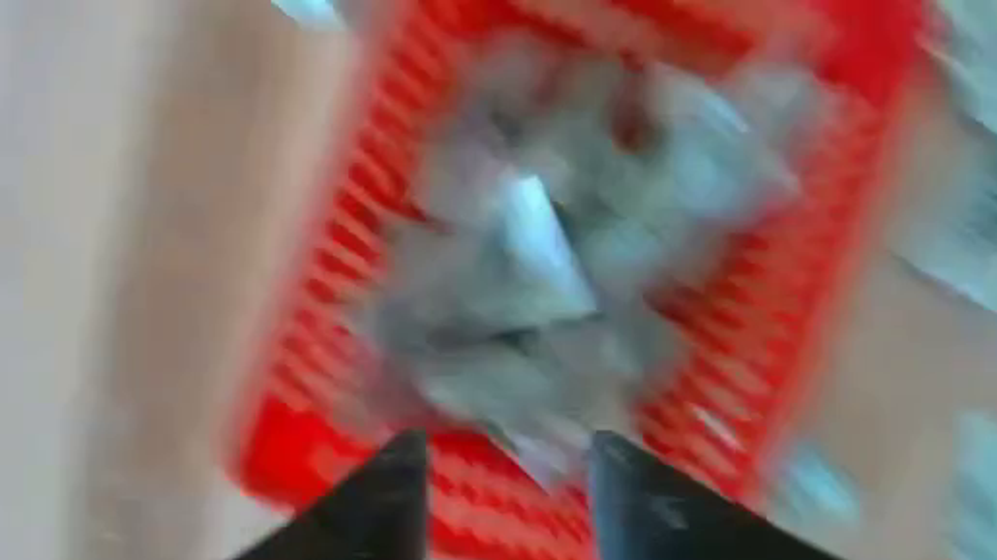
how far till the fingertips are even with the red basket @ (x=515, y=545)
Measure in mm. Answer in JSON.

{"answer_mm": 32}

